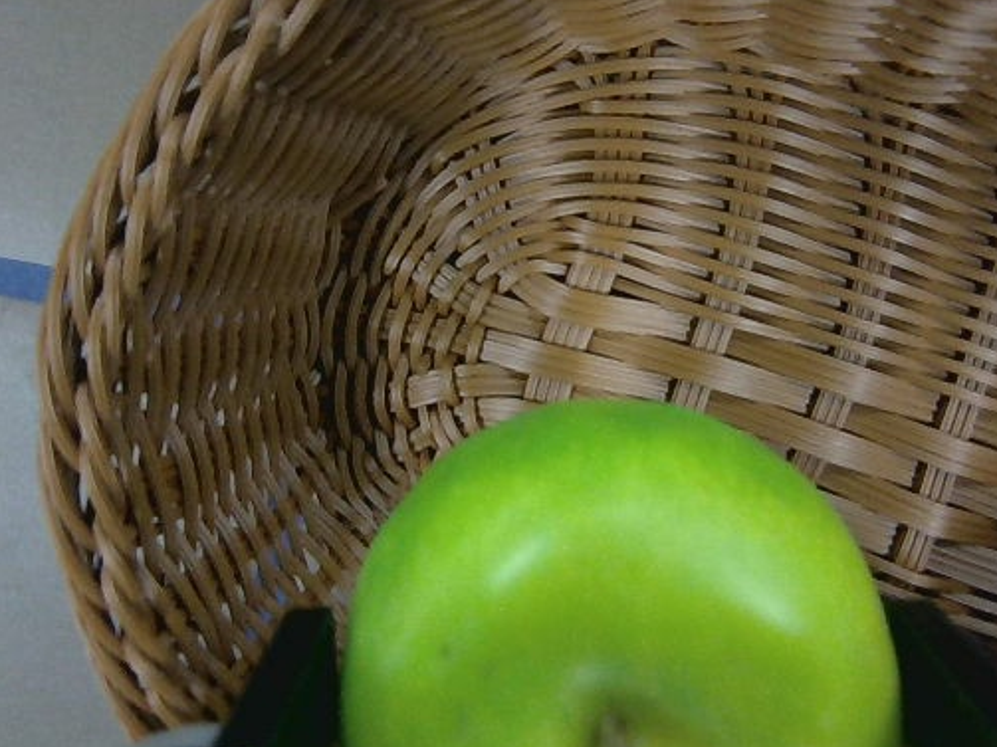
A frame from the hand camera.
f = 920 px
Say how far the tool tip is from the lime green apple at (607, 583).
Approx. 1.5 in.
